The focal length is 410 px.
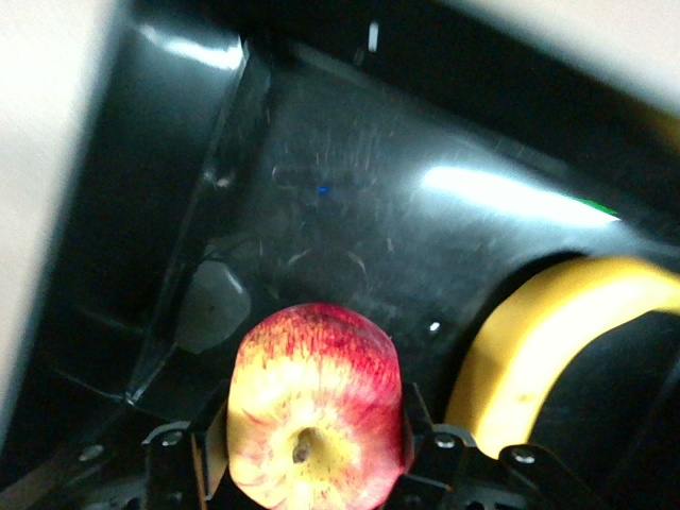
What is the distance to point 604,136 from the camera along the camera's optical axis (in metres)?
0.16

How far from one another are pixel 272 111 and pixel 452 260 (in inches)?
4.92

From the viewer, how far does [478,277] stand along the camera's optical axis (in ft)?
0.76

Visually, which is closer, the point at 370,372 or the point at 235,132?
the point at 370,372

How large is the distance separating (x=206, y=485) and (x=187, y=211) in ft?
0.46

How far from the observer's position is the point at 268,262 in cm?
22.6

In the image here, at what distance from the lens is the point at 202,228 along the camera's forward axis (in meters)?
0.22

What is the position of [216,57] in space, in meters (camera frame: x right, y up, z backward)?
(-0.058, 0.093, -0.188)

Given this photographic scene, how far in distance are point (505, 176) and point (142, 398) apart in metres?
0.24

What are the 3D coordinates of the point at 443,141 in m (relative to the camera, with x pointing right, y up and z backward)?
(0.053, 0.062, -0.217)

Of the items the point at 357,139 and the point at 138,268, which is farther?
the point at 357,139

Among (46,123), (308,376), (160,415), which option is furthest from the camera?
(160,415)

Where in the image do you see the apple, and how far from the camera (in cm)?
(312, 409), 12.8 cm

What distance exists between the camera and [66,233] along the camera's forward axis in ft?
0.41

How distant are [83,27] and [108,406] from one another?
0.20m

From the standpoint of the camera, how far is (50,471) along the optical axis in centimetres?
9.9

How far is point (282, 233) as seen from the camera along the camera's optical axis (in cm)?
22.3

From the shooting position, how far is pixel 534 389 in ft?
0.67
